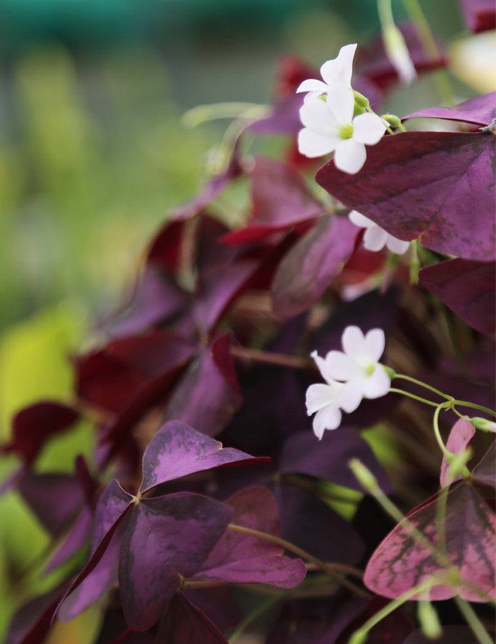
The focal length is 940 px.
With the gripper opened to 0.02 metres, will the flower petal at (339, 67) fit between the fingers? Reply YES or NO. YES.
